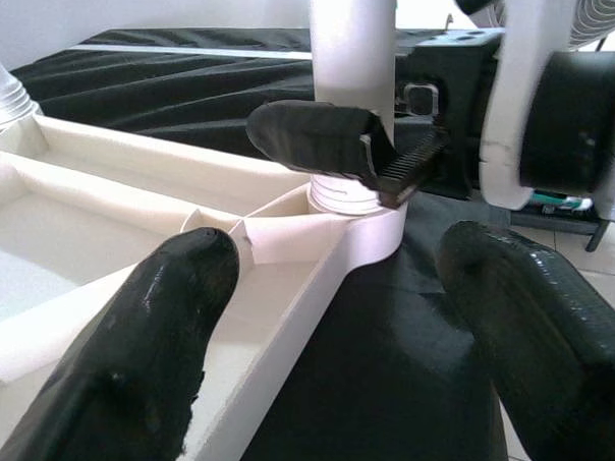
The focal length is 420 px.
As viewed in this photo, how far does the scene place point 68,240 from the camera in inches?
9.89

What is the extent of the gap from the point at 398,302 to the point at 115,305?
0.17 metres

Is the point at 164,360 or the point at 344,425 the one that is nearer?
the point at 164,360

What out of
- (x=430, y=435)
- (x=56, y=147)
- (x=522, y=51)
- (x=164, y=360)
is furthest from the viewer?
(x=56, y=147)

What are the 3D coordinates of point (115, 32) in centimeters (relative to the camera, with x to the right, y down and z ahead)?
(-32.0, -33.2, 68.6)

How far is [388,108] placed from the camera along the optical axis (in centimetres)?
19.1

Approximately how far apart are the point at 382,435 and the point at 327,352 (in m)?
0.04

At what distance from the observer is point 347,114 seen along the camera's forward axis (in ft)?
0.51

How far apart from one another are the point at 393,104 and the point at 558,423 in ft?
0.52

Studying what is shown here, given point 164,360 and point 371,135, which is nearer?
point 164,360

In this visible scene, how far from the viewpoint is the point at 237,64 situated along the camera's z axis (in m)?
0.51

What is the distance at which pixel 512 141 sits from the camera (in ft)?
0.43

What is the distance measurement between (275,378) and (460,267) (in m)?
0.11

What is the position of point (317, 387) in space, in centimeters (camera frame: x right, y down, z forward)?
(0.4, 7.0, 18.6)

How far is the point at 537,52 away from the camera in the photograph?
0.397 feet

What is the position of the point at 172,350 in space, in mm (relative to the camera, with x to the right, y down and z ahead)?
(-21, 19, 65)

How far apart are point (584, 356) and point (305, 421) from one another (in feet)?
0.45

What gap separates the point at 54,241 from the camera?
0.25 m

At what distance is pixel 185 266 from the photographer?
0.08 m

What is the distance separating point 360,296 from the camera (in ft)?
0.73

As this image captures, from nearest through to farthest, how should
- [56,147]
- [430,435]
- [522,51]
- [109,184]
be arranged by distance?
[522,51] < [430,435] < [109,184] < [56,147]

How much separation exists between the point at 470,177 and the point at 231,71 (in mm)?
392
